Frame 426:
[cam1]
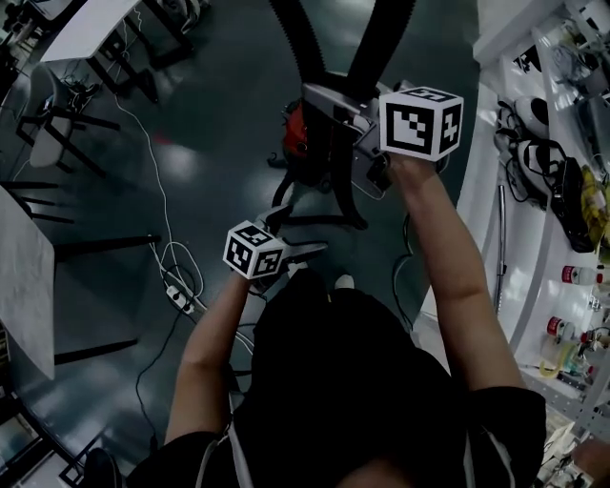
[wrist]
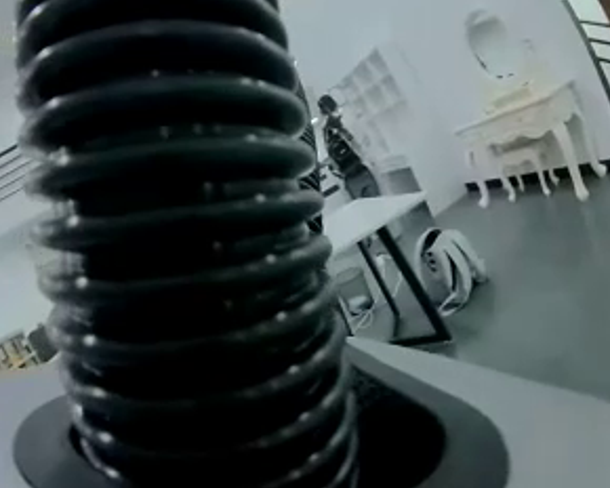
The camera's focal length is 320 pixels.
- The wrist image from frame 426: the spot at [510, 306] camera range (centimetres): 157
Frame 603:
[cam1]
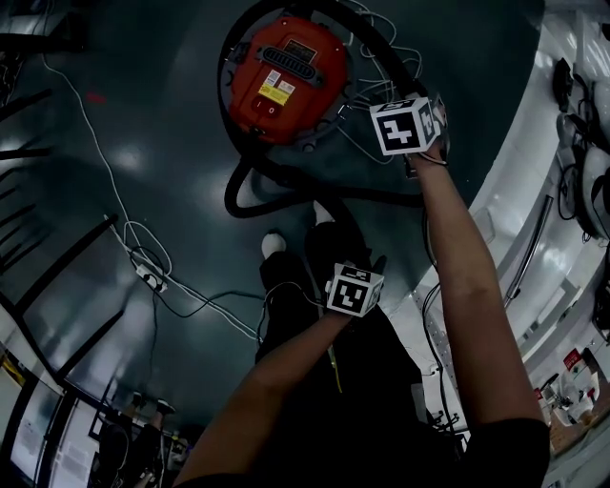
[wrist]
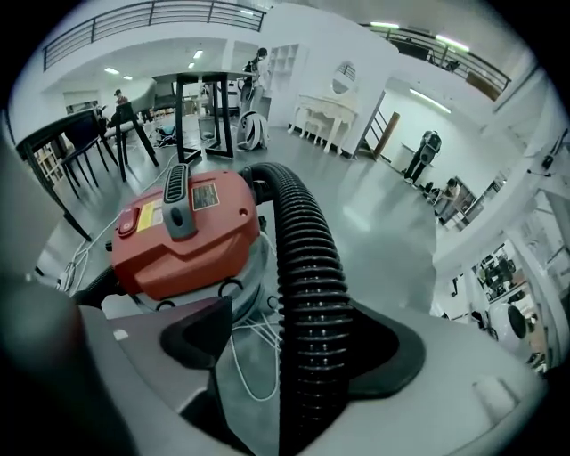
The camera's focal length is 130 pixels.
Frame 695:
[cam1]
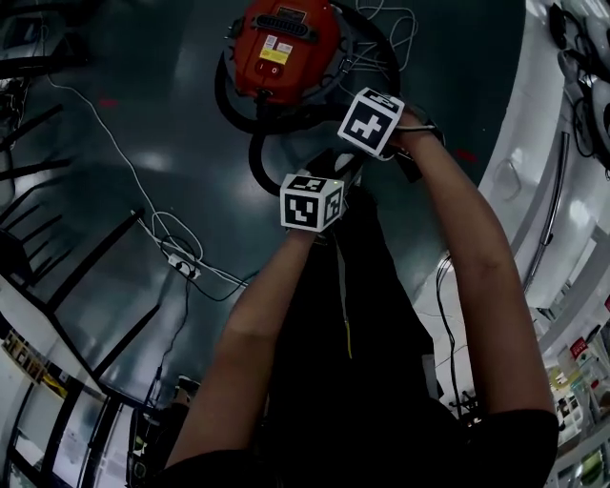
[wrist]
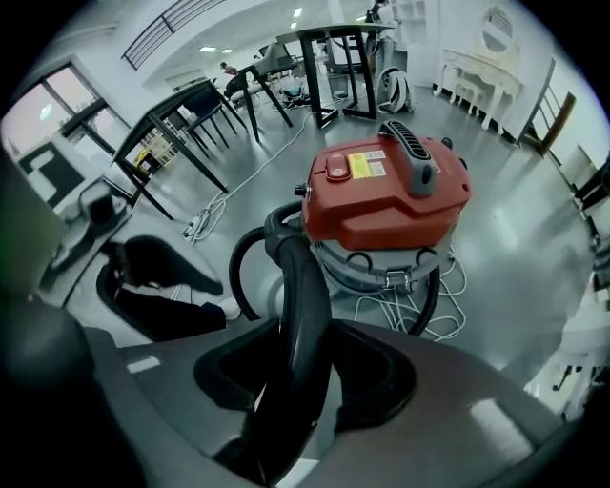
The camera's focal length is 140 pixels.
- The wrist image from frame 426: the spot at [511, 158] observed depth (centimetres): 243
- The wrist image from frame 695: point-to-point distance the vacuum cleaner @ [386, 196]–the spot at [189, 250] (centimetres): 23
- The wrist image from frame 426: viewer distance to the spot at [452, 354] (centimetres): 151
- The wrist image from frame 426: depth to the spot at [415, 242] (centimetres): 297
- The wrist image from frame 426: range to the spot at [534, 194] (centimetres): 247
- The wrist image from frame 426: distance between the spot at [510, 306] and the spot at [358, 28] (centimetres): 340
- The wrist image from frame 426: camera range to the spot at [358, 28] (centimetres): 330
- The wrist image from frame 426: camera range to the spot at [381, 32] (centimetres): 307
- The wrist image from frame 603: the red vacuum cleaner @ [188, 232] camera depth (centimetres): 14
